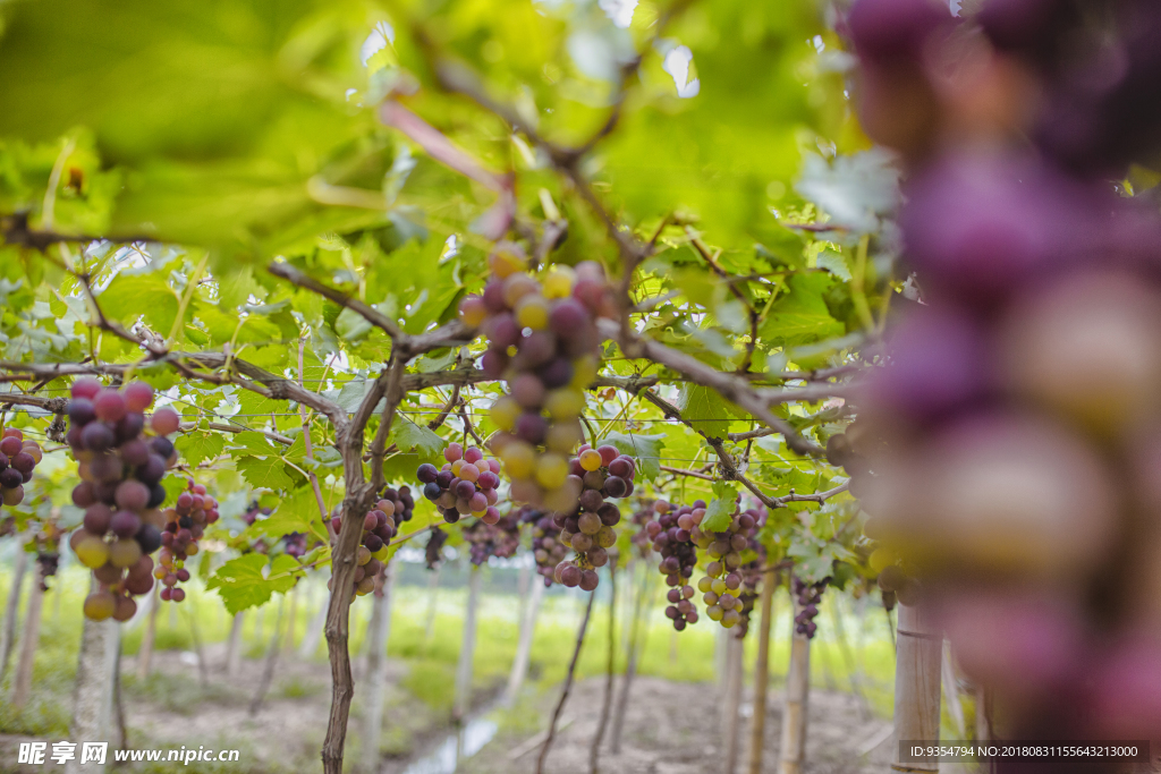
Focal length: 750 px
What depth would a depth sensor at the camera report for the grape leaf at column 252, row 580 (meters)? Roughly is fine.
0.95 metres
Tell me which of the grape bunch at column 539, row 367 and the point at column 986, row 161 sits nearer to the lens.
The point at column 986, row 161
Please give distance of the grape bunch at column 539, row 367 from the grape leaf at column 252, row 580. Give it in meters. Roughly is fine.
0.65 metres
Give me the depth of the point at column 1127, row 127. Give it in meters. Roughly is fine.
0.37 metres
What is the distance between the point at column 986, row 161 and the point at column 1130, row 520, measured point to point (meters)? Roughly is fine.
0.18 metres
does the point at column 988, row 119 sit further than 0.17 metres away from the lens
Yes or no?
Yes
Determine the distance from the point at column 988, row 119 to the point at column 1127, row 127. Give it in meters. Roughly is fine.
0.07 metres
